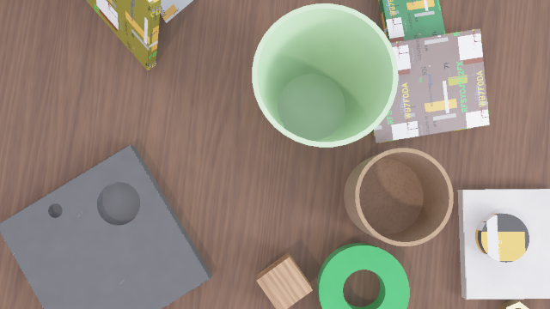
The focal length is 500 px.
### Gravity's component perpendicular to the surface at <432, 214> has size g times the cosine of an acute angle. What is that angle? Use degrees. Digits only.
90

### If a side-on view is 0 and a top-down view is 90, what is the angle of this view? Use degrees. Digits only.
85

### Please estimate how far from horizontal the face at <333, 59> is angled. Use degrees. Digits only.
83

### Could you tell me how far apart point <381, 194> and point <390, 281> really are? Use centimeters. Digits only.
7

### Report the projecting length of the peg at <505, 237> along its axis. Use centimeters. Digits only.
1

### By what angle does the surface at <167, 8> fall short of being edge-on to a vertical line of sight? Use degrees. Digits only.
0

